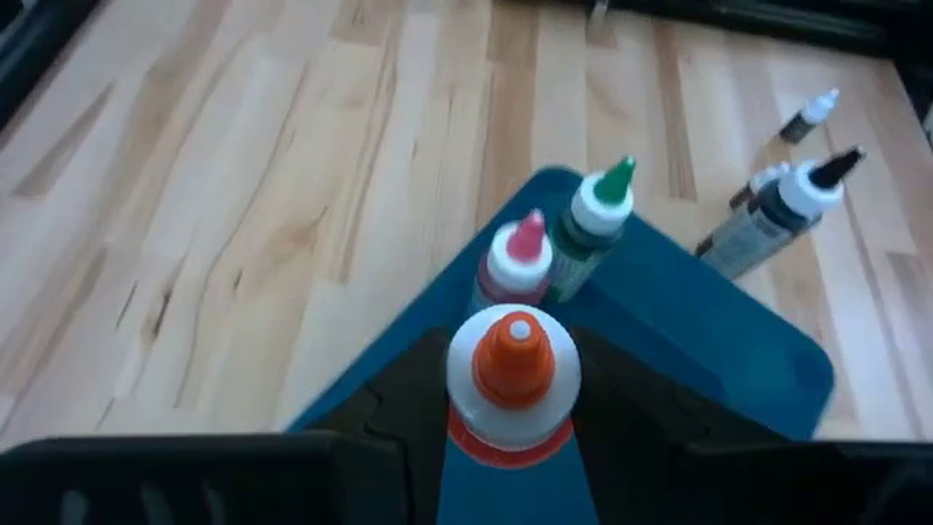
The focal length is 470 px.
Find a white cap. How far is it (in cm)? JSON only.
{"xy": [808, 199], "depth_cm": 25.3}
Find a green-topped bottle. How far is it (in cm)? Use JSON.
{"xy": [588, 226], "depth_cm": 23.3}
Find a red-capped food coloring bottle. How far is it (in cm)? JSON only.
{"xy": [513, 359], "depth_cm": 8.4}
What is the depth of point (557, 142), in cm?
37.1
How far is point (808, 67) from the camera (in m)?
0.455
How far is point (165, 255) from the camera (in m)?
0.290
